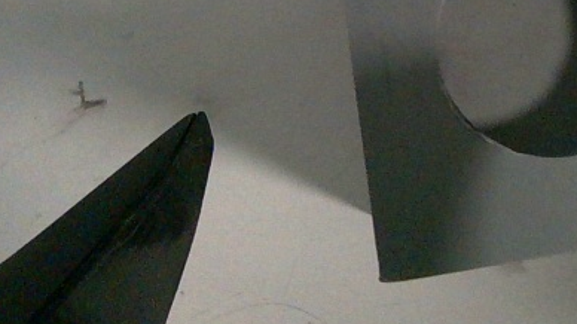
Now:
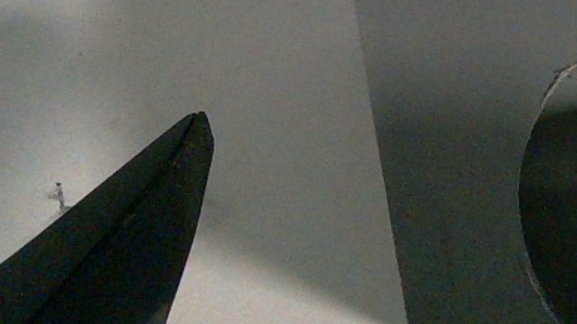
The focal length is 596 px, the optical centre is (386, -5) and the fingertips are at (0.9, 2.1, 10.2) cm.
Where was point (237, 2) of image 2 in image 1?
out of view
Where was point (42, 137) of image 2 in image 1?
[68, 45]
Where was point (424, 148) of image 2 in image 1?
out of view
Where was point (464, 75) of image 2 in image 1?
out of view
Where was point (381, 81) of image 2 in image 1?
out of view
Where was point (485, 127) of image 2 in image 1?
out of view
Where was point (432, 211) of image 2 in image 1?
[379, 40]
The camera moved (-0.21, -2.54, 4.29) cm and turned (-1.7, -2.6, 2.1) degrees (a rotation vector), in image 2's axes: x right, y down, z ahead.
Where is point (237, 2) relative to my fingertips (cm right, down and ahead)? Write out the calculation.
Same point in image 1: out of view, so can't triangulate
Estimated depth ≈ 17.4 cm
Right of the camera = (x − centre x) × depth ÷ focal length = (237 − 386) × 17.4 ÷ 596 = -4.3 cm
Down from the camera = (y − centre y) × depth ÷ focal length = (2 − (-5)) × 17.4 ÷ 596 = 0.2 cm
From the fingertips = (right, down, depth) − fingertips = (-4.3, 0.2, 17.4) − (0.9, 2.1, 10.2) = (-5.2, -1.9, 7.2) cm
Between the fingers? no
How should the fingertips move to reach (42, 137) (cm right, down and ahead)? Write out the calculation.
Same point in image 1: (68, 45)
Lens distortion: small
Without the rotation = (68, 45) rotated by (1.7, 2.6, -2.1) degrees = (104, 37)
Parallax in y = 37 − 137 = -100 px
Pixels from centre = 37 − (-5) = 42 px
Depth = (focal length × move down − pixels from centre × move ahead) ÷ parallax = (596 × (-2.54) − 42 × 4.29) ÷ (-100) = (-1513.84 − 180.18) ÷ (-100) = -1694.02 ÷ (-100) = 16.9 cm
Right of the camera ≈ -9.9 cm
Down from the camera ≈ 4.1 cm
From the fingertips = (right, down, depth) − fingertips = (-9.9, 4.1, 16.9) − (0.9, 2.1, 10.2) = (-10.8, 2.0, 6.7) cm
Between the fingers? no
